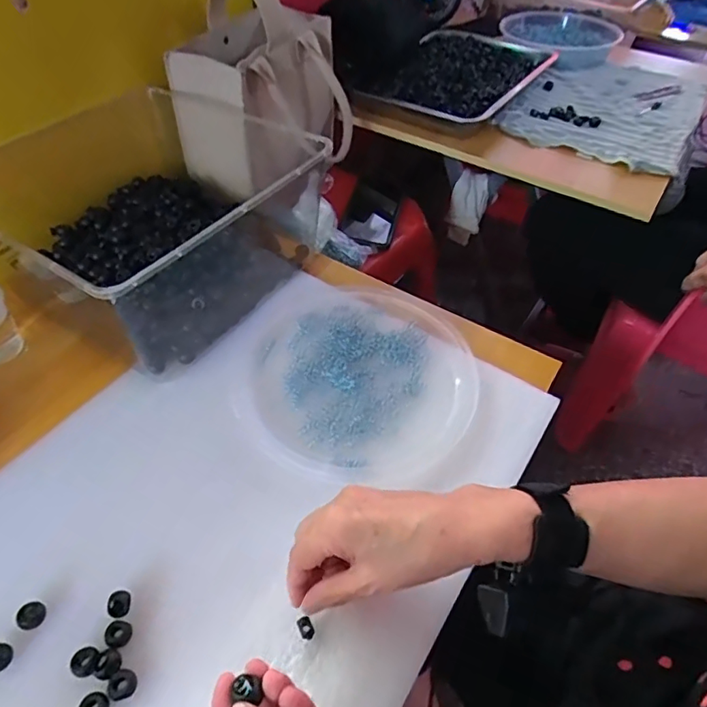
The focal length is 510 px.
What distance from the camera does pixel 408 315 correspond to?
58.3cm

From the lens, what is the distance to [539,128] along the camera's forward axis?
2.454 feet

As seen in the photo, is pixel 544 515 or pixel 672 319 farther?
pixel 672 319

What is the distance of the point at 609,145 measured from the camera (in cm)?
71.5

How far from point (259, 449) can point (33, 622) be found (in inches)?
8.15

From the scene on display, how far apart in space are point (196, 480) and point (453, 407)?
0.252 metres

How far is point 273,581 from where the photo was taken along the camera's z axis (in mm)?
402

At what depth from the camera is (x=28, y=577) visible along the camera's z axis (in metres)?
0.394

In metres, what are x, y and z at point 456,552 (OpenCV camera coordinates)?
(0.066, 0.128, 0.329)

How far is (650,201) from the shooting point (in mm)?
659

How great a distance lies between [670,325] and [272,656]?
69.0cm

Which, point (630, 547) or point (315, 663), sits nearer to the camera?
point (630, 547)

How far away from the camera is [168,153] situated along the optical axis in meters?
0.728

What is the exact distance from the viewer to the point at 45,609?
0.384m

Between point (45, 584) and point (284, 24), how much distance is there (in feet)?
2.246

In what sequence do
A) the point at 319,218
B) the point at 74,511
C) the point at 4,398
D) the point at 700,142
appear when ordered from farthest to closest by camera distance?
the point at 700,142 > the point at 319,218 > the point at 4,398 > the point at 74,511

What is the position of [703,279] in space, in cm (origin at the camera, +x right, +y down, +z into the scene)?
(43.2, -9.1, 63.2)

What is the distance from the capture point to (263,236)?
2.188 ft

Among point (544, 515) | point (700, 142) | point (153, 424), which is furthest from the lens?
point (700, 142)

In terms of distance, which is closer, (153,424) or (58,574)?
(58,574)

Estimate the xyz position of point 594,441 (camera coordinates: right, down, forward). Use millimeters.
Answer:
(480, 174, 1021)

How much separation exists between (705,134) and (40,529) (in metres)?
1.613

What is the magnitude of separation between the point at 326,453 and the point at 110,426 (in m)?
0.198
